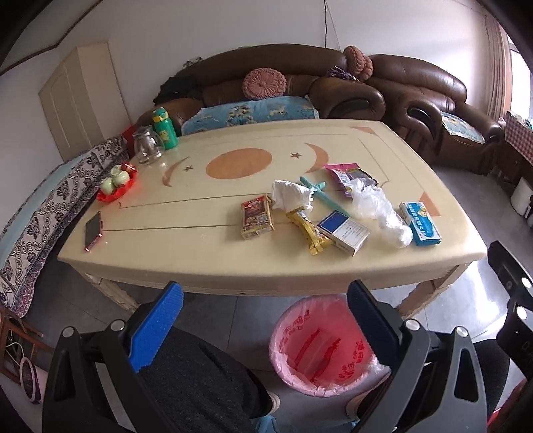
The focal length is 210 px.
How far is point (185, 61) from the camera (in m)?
1.526
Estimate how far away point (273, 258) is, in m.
0.353
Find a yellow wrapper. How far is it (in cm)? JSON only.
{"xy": [307, 229], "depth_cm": 34.3}
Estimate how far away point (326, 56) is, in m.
1.257
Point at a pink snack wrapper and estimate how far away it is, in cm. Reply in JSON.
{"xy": [350, 171], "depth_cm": 50.0}
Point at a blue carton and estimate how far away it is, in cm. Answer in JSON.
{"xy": [419, 223], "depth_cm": 32.2}
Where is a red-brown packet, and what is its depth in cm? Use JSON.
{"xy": [256, 216], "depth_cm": 38.9}
